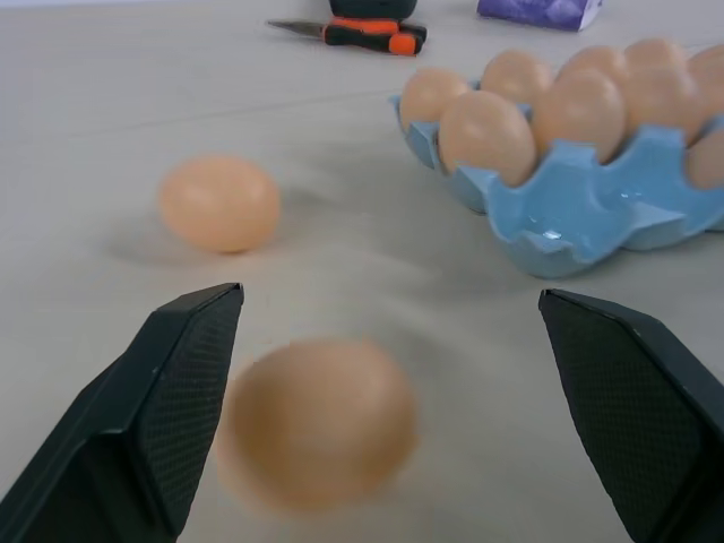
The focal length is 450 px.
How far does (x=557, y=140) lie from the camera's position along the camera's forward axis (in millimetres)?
195

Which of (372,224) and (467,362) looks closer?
(467,362)

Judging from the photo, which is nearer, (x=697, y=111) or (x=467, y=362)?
(x=467, y=362)

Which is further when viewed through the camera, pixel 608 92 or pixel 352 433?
pixel 608 92

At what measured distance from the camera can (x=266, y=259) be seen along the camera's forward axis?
193 millimetres

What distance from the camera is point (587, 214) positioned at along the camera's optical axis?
0.18 metres

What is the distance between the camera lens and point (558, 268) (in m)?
0.18

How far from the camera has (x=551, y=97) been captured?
0.677 feet

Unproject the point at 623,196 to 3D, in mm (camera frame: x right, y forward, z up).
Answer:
(114, 192, 33)

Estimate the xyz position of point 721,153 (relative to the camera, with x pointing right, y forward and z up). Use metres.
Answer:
(0.159, 0.195, 0.053)

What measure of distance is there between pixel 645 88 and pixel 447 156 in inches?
4.19

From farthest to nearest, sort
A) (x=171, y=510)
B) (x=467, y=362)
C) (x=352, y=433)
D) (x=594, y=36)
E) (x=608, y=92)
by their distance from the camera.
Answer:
(x=594, y=36), (x=608, y=92), (x=467, y=362), (x=352, y=433), (x=171, y=510)

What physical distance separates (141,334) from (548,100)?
0.20 m

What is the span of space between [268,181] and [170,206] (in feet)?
0.13

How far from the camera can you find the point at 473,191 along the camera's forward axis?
191mm

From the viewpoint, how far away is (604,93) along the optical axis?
19.8 centimetres

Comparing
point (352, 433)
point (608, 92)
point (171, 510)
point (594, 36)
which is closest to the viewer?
point (171, 510)

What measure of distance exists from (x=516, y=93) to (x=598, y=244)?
0.314 feet

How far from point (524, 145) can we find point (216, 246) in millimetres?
138

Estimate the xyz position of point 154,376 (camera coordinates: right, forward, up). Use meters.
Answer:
(-0.029, 0.062, -0.015)

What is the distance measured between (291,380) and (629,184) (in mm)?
173

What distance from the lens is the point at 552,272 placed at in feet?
0.59

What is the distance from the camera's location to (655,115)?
0.681 ft
